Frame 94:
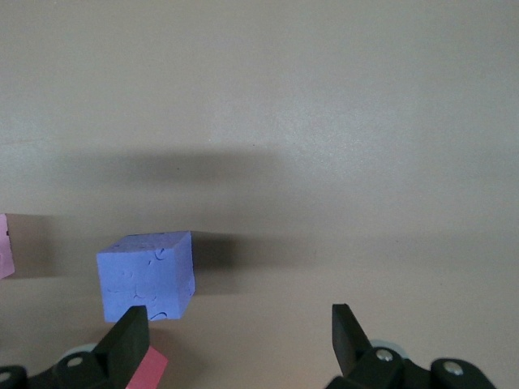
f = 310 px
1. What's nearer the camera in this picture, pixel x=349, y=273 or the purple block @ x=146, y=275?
the purple block @ x=146, y=275
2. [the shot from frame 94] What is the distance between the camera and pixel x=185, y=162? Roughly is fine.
about 295 mm
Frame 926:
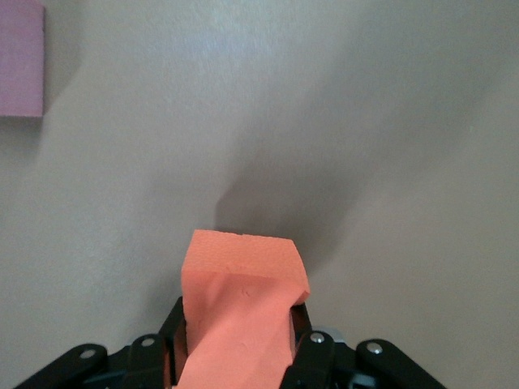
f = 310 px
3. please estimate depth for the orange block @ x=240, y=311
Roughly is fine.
about 136 mm
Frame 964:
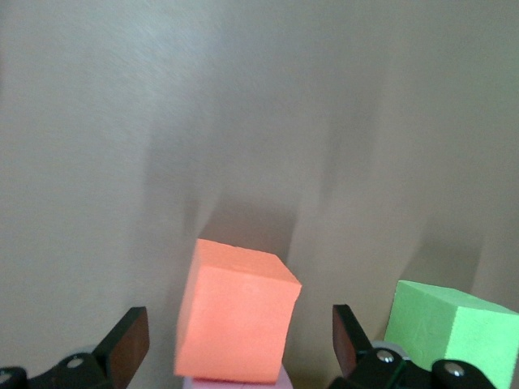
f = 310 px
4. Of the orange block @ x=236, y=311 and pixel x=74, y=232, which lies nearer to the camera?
the orange block @ x=236, y=311
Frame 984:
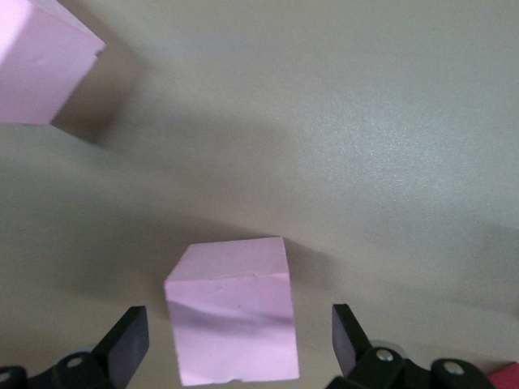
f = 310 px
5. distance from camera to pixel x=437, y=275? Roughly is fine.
about 214 mm
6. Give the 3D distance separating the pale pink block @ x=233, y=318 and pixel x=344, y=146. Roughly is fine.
about 122 mm
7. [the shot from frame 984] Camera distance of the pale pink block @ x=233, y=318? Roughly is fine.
about 157 mm
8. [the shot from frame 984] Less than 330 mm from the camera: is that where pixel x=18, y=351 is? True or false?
true
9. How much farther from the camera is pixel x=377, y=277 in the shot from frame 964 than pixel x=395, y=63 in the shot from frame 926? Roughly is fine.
60 mm
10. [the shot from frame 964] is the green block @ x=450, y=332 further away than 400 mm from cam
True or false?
false
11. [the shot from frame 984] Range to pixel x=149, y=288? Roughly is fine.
about 217 mm
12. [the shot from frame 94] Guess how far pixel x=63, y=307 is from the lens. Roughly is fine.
about 312 mm
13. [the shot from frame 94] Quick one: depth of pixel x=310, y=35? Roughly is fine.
about 283 mm
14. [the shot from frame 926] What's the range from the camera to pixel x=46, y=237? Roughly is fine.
about 205 mm
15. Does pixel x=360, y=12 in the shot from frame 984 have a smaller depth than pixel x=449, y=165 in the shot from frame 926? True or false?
true
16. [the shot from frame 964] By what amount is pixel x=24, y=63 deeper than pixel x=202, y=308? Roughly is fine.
about 25 mm
